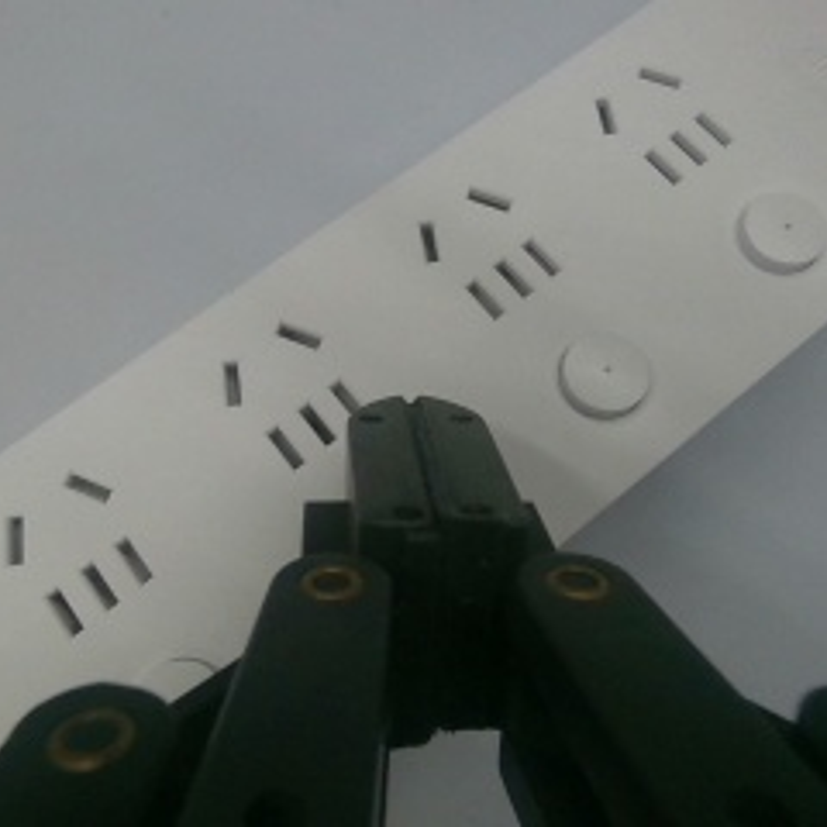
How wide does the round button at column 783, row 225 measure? 0.014 metres
